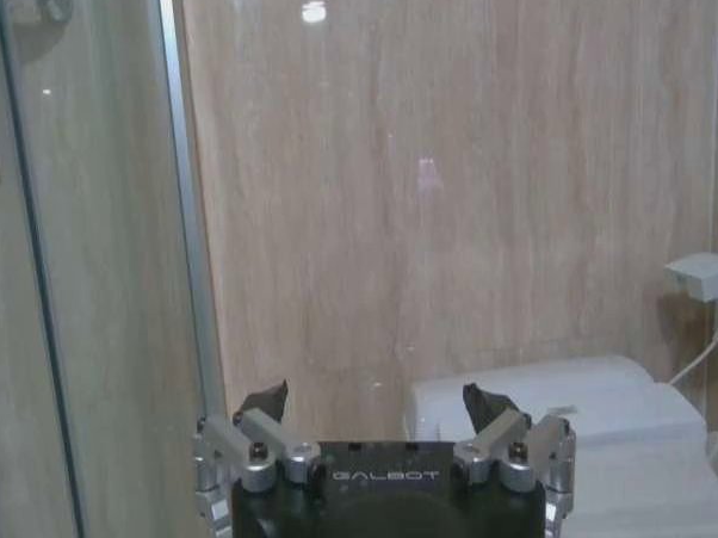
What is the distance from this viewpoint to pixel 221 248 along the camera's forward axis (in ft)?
2.55

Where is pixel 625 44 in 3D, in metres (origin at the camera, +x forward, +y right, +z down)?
(0.775, 0.537, -0.339)

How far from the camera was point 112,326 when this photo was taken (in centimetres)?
54.1

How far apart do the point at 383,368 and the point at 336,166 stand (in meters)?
0.32

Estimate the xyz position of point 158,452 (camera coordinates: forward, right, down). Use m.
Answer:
(0.635, -0.333, 0.228)

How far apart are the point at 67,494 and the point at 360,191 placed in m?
0.56

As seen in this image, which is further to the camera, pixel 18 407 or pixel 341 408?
pixel 341 408

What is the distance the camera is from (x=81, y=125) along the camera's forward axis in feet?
1.71

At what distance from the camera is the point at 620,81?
0.78 meters

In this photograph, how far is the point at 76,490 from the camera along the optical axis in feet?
1.39

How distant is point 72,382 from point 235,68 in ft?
1.63

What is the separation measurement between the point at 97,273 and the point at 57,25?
242mm

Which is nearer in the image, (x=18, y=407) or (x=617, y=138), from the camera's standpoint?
(x=18, y=407)

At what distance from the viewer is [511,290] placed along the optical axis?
2.631 feet

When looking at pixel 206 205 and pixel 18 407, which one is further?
pixel 206 205

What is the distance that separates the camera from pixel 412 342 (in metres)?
0.80

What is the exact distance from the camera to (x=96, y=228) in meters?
0.53

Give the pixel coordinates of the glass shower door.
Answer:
(85, 259)
